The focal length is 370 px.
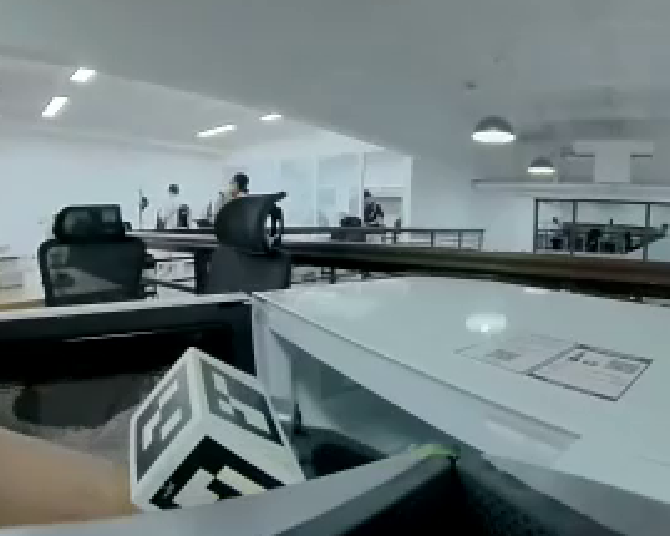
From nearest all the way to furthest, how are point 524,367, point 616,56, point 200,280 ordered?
point 524,367, point 200,280, point 616,56

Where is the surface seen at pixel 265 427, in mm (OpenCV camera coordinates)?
(-44, 92, 218)

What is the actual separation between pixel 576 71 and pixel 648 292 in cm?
498.6

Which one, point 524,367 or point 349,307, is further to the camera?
point 349,307

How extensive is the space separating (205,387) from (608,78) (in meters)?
5.797

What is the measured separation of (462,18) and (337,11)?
135.5cm

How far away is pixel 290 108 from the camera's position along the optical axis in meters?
4.085

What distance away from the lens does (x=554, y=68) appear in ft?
13.356

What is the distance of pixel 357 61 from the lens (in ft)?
13.412

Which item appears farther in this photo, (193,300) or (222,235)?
(222,235)

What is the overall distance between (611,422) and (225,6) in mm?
3891

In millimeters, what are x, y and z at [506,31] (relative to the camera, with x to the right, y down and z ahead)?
(1798, -2767, 3585)

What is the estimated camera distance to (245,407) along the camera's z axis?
0.221 m

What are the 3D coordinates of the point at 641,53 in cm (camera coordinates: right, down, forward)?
(341.1, -264.7, 310.0)

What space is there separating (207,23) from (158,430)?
3747 millimetres

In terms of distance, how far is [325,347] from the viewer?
0.283 metres

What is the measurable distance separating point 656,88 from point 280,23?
16.006 ft

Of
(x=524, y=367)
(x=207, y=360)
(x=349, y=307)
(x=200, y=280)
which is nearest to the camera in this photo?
(x=524, y=367)

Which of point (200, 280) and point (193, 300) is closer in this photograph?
point (193, 300)

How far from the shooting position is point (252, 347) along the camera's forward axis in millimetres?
398

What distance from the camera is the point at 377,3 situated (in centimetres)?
355.2

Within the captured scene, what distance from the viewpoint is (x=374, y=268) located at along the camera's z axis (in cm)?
105.9

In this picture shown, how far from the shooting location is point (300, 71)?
12.610 feet
